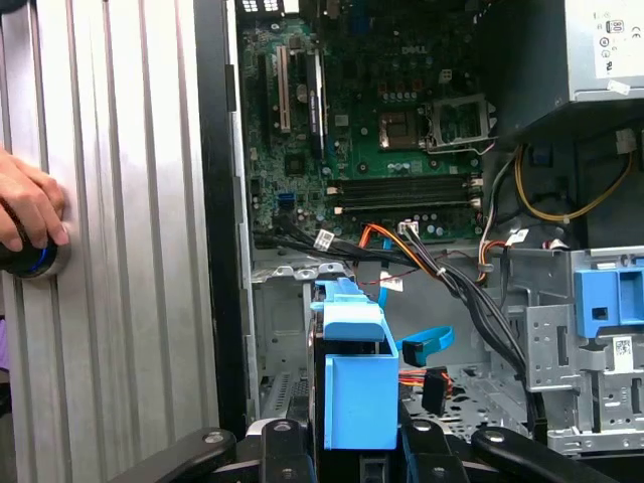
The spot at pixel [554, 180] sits 43.0 cm from the camera.
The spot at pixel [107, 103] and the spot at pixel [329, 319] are 44.4 cm apart.
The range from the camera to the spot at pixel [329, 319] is 11.2 cm.
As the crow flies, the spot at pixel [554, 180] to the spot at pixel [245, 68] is 35.4 cm.
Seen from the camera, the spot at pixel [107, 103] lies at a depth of 44.0 cm.
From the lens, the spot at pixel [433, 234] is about 42.2 cm away.
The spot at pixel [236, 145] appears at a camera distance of 27.0 cm.
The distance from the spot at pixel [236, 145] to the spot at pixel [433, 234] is 23.9 cm.
